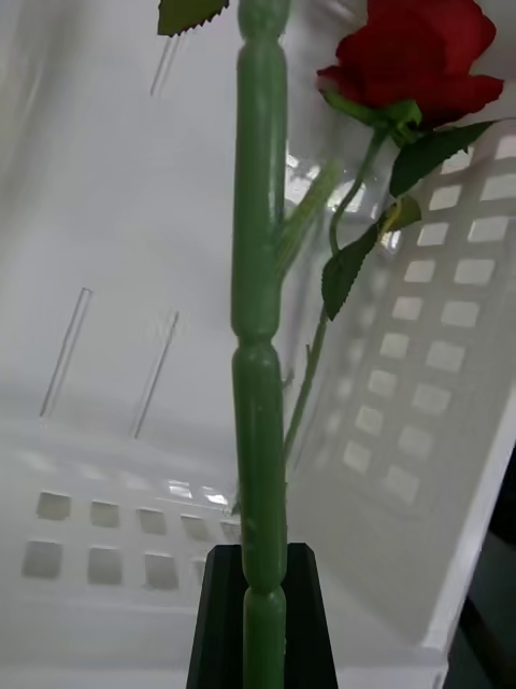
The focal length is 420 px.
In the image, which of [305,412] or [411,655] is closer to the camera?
[411,655]

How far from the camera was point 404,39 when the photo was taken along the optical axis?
20.3 cm

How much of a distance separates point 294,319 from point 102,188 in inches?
5.13

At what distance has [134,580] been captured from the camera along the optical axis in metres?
0.184

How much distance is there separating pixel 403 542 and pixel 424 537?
0.013 m

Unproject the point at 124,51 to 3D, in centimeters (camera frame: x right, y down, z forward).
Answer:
(-6.6, -15.1, 21.4)

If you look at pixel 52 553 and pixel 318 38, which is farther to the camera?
pixel 318 38

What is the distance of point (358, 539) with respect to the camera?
0.810 ft

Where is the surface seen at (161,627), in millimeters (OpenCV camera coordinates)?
(-36, 110, 164)

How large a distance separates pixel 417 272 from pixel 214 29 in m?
0.182

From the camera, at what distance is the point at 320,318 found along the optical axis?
269 mm

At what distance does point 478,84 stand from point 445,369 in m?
0.148

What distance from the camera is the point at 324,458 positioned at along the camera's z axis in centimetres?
28.3

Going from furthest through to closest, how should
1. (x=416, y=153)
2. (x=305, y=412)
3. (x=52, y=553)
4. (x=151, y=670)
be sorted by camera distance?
(x=305, y=412), (x=416, y=153), (x=52, y=553), (x=151, y=670)

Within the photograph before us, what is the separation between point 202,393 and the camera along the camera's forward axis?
25.0 cm

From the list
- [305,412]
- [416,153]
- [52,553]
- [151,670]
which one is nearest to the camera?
[151,670]

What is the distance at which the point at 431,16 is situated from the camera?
0.660 feet

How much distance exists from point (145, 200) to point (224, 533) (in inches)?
7.55

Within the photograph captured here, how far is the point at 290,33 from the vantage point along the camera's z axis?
241mm

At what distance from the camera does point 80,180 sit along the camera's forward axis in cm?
21.4

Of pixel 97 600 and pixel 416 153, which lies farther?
pixel 416 153

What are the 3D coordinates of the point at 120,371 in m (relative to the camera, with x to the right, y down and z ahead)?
(-0.072, 0.014, 0.232)

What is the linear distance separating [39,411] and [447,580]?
0.729 ft
